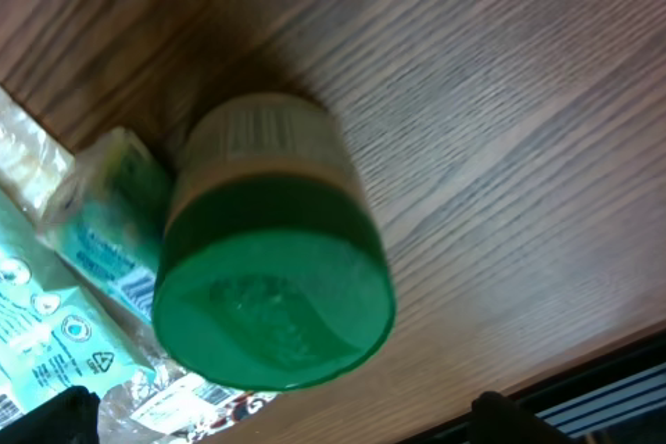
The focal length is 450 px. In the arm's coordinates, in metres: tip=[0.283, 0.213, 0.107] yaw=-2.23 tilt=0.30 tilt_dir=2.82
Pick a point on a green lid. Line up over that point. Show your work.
Green lid: at (275, 307)
Spot straight below the gripper: (282, 305)
Gap right in the image ≈ -0.002 m
Gap up in the image ≈ 0.000 m
Image right, in the arm's axes = (cos(yaw), sin(yaw)) = (cos(-2.23), sin(-2.23)) = (-0.612, -0.790)
Image up, in the arm's axes = (-sin(yaw), cos(yaw)) = (0.790, -0.612)
Move = gap right × image right + gap up × image up = -0.002 × (-0.612, -0.790) + 0.000 × (0.790, -0.612) = (0.001, 0.002) m
Goal = tip + move = (0.283, 0.213) + (0.001, 0.002) = (0.284, 0.215) m
Distance to move = √(0.001² + 0.002²) = 0.002 m
Lined up already (within 0.02 m)? 0.002 < 0.02, so yes
